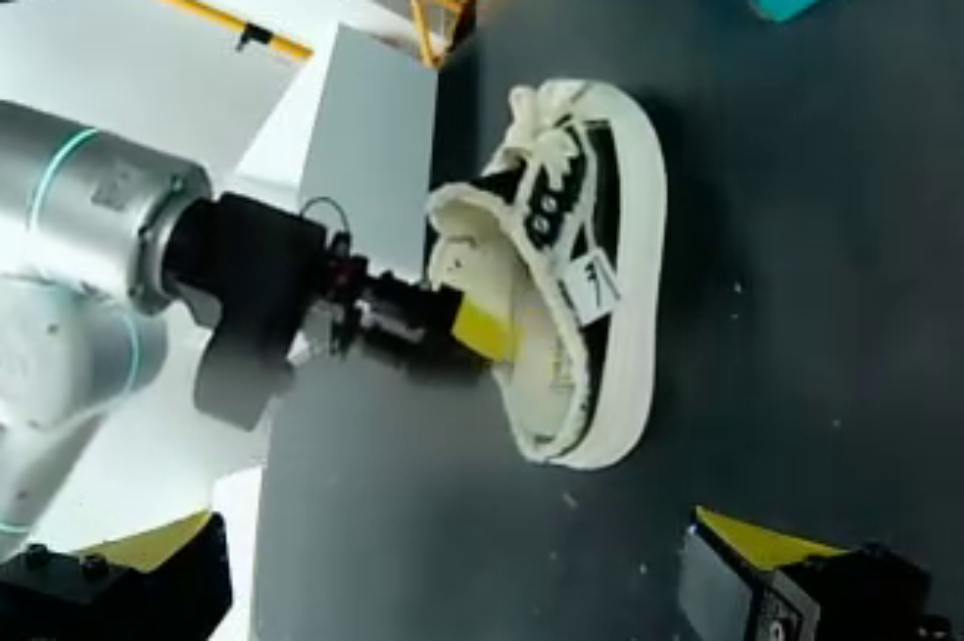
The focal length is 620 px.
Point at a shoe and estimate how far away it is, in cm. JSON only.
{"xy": [551, 242], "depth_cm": 33.4}
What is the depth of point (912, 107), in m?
0.24
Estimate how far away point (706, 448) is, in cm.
29.7
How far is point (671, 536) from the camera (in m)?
0.30
